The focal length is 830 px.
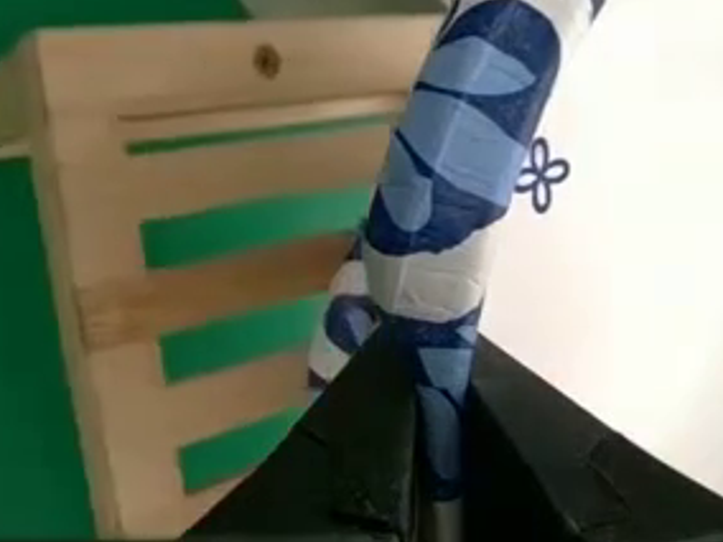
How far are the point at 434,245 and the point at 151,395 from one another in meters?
0.12

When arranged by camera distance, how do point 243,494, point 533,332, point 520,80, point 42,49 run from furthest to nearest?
point 42,49 → point 533,332 → point 520,80 → point 243,494

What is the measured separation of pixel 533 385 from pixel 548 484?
0.02 metres

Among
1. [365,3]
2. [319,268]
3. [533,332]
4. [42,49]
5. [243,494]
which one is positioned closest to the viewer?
[243,494]

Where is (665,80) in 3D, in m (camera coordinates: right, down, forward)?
(0.055, -0.034, 0.148)

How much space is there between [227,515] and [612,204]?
0.10 m

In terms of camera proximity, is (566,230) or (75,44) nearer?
(566,230)

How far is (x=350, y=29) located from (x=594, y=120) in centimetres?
10.3

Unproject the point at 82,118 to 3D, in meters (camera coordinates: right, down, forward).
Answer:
(-0.062, -0.034, 0.183)

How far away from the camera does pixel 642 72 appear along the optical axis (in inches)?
5.68

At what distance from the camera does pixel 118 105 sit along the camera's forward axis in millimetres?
188

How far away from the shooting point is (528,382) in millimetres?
87

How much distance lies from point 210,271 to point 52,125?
0.05 m

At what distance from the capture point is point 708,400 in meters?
0.17

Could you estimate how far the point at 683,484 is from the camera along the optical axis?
66mm

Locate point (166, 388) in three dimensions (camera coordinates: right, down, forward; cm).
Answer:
(-4.6, 2.7, 19.8)

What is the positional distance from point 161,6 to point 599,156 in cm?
27.9

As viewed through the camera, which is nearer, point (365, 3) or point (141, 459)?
point (141, 459)

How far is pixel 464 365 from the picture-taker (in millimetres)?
92

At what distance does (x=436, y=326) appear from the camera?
0.302 ft

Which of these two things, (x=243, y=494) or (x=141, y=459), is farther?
(x=141, y=459)

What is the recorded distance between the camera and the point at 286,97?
213mm

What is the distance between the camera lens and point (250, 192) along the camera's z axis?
8.21 inches
